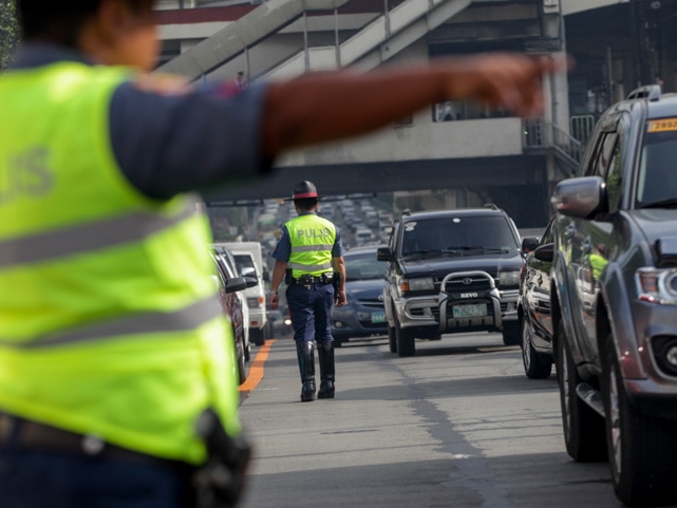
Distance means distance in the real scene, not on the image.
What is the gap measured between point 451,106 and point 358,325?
3415 centimetres

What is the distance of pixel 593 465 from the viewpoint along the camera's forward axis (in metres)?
10.2

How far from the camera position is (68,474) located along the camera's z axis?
2743mm

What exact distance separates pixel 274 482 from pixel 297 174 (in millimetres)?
47530

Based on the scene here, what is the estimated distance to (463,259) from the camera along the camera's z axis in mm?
23609

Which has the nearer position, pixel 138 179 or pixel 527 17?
pixel 138 179

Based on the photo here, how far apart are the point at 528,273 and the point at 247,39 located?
4244 cm

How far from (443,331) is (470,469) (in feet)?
42.5

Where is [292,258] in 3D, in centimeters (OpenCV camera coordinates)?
(-43, 4, 1609)

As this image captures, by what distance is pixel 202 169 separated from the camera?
2.66m

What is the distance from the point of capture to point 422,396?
15.9 metres

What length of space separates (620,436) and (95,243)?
5819 millimetres

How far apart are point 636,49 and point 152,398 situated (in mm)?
36438

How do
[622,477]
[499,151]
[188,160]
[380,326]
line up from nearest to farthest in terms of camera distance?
1. [188,160]
2. [622,477]
3. [380,326]
4. [499,151]

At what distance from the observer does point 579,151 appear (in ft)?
190

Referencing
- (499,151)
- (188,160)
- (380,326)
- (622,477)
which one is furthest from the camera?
(499,151)

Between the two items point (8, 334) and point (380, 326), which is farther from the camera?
point (380, 326)

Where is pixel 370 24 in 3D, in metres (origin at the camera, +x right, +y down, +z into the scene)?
(1.07, -7.72, 59.01)

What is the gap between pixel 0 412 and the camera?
113 inches

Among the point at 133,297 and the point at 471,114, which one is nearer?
the point at 133,297

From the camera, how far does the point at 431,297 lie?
23.1 metres

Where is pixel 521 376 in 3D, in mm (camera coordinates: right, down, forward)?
(1885, 1264, 18094)

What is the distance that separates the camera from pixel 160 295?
2.82 metres
